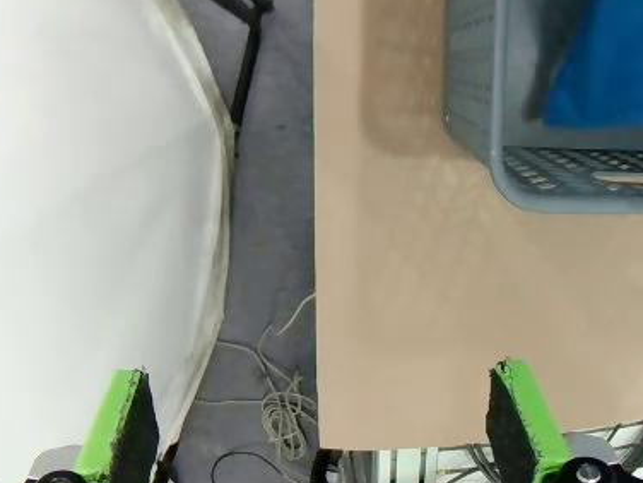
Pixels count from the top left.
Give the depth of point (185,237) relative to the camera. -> I'd say 101.2 centimeters.
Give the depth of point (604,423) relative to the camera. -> I'd say 42.4 centimeters.
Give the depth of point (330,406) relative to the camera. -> I'd say 40.6 centimeters.
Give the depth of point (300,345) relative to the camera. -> I'd say 136.6 centimeters.
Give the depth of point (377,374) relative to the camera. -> I'd say 40.0 centimeters.
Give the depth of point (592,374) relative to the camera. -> I'd say 41.0 centimeters.
